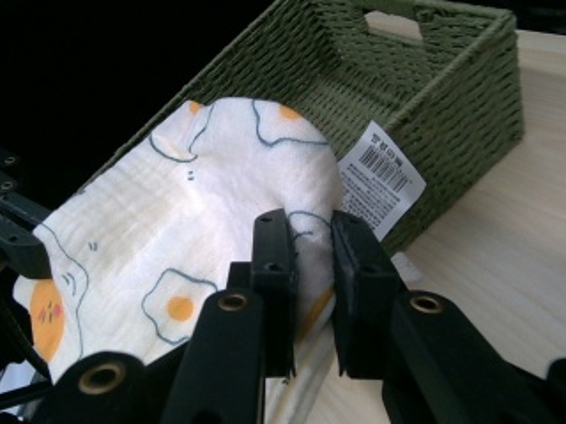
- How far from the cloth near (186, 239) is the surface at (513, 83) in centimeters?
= 27.1
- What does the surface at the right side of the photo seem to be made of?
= Light-colored wood
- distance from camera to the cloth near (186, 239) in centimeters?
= 14.8
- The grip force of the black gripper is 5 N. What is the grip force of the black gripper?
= 5 N
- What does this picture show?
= A black robot gripper is pinching a white cloth with a fried-egg pattern, next to a green woven basket on a light wooden surface.
